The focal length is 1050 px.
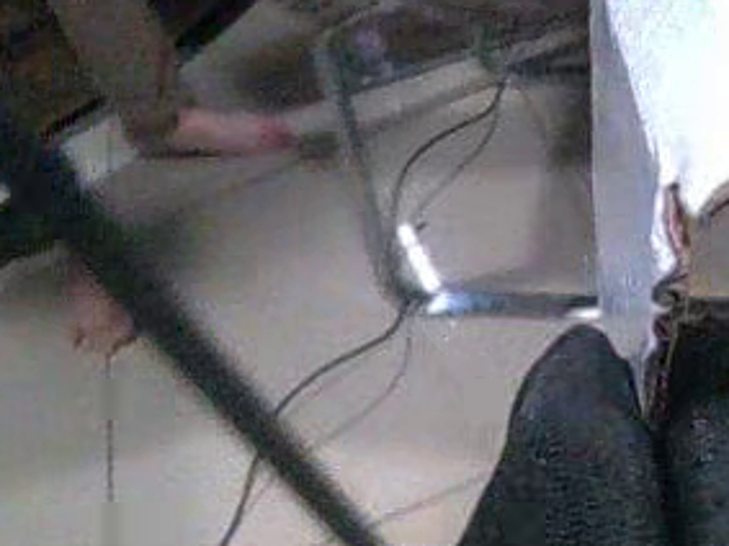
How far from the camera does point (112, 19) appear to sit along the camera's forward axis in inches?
46.11

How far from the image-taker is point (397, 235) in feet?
3.72

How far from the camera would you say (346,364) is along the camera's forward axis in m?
1.05

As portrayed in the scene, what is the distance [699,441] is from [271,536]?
3.002 ft

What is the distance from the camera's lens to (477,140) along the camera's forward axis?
118.0 centimetres

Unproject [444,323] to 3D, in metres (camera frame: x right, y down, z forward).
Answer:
(0.080, 0.050, 1.027)

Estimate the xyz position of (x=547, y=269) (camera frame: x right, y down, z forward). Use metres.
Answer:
(0.180, -0.003, 1.018)

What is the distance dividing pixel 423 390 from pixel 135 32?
1.691 ft

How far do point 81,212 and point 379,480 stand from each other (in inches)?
18.96

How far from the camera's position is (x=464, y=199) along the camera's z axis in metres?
1.13

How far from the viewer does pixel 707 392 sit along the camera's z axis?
0.241ft

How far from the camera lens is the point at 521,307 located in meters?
1.00

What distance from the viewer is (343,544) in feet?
2.65

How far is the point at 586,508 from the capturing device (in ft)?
0.21

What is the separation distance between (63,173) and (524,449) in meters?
0.48

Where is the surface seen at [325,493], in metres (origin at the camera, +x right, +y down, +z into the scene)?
(-0.026, 0.159, 0.768)
